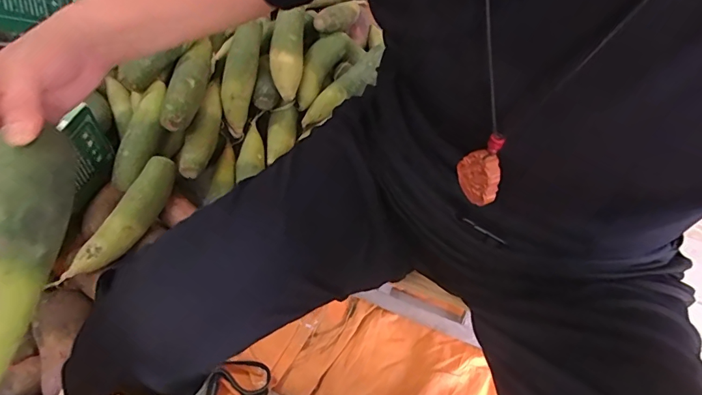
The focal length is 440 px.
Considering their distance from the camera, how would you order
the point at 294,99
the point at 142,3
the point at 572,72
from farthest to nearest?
the point at 294,99, the point at 142,3, the point at 572,72

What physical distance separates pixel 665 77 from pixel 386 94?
0.804ft

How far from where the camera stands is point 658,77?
0.616 ft

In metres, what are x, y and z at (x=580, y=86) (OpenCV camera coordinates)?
(0.111, -0.054, 0.212)

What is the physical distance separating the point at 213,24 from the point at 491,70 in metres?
0.29

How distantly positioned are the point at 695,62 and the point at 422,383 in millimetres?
584

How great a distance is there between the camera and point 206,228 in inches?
14.08

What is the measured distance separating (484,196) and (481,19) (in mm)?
115

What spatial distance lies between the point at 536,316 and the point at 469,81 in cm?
20.9

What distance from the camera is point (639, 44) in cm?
18.4

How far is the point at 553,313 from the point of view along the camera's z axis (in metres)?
0.36

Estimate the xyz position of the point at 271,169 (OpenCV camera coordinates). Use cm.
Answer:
(-7.8, -2.8, 43.0)

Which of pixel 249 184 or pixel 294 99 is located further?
pixel 294 99

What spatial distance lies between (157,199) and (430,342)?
498mm

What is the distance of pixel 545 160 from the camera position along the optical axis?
25.3 cm

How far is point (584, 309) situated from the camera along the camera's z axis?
354 mm

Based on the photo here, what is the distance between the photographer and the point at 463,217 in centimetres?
35.7

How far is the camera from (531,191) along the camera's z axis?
28.1 centimetres

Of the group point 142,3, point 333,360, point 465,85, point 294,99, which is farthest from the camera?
point 294,99

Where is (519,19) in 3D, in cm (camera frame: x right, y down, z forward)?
(8.3, -8.7, 21.5)

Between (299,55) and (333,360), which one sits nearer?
(333,360)

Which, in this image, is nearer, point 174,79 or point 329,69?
point 174,79

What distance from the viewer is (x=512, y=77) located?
239mm
